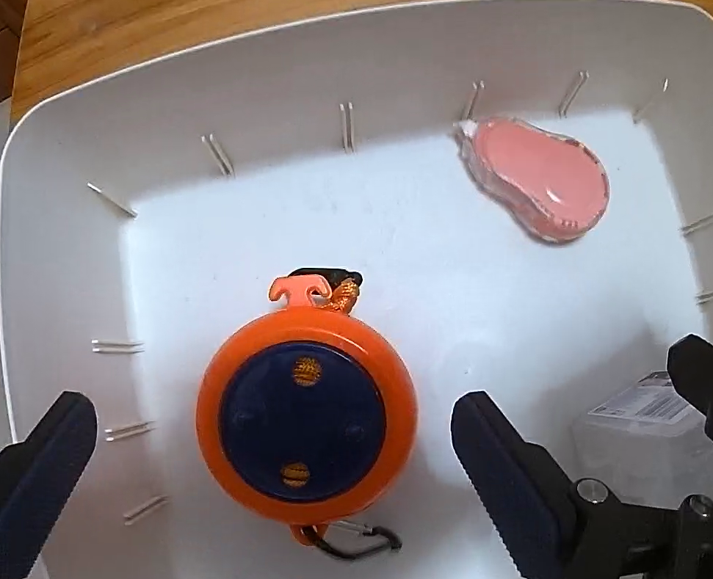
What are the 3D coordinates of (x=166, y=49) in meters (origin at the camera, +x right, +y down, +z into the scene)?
(-0.104, -0.140, 0.217)

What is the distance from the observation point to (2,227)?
0.368ft

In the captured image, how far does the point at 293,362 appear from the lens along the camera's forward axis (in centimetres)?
14.2

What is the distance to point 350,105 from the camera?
172mm

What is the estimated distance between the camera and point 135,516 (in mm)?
157

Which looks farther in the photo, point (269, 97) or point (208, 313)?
point (208, 313)

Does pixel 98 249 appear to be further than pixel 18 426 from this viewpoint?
Yes

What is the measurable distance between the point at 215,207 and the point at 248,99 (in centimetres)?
6.3

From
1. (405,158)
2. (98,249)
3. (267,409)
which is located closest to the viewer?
(267,409)

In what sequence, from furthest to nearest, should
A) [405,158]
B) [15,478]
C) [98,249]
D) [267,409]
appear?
[405,158]
[98,249]
[267,409]
[15,478]

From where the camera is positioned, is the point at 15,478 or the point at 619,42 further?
the point at 619,42

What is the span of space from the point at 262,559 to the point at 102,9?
34.0 centimetres

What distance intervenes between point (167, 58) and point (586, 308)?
202 millimetres

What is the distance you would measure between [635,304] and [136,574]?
25.7 centimetres

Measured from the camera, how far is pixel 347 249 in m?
0.198

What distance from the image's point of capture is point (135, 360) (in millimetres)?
187

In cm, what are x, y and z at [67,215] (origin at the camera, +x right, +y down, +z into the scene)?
(-11.4, -2.9, 15.2)

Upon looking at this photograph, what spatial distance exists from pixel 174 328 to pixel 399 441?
11.4 cm

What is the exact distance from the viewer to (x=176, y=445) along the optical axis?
18.5cm

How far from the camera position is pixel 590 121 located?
0.683ft

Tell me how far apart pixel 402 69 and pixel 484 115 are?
60 millimetres

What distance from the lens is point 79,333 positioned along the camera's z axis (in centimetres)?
15.0

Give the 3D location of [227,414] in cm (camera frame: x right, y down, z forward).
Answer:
(-4.0, 4.1, 13.7)
